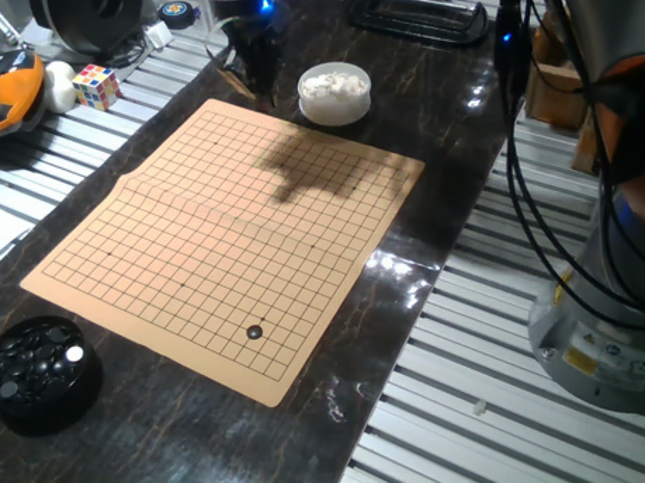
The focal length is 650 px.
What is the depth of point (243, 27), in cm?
84.1
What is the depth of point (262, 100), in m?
0.930
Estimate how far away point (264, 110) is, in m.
0.939
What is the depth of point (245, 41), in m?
0.864
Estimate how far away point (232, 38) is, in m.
0.854
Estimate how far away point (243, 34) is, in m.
0.846
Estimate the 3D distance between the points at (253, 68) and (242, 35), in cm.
5.4
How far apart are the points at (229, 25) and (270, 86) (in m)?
0.117
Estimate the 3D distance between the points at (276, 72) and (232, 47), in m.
0.090
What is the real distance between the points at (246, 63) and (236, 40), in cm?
3.8
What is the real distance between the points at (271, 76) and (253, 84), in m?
0.036
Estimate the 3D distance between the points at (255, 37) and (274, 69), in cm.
6.8
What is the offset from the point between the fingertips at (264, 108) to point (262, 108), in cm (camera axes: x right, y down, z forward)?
-0.2, 0.3, -1.8
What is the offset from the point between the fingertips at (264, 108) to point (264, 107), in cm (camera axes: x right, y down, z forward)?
0.2, 0.2, -1.9
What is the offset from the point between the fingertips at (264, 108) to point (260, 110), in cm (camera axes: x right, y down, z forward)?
-0.4, 0.6, -2.0
